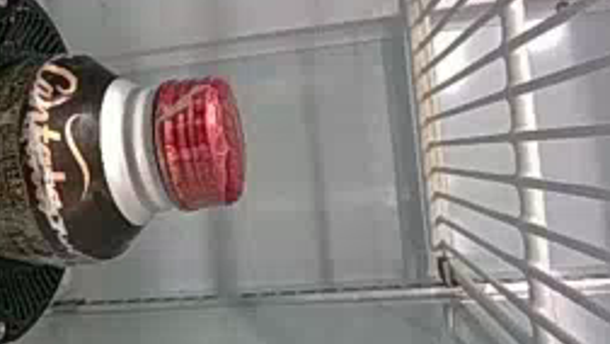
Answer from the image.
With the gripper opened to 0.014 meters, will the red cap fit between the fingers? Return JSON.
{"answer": false}
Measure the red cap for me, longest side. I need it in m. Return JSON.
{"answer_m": 0.04}
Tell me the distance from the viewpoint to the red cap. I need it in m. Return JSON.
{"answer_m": 0.14}
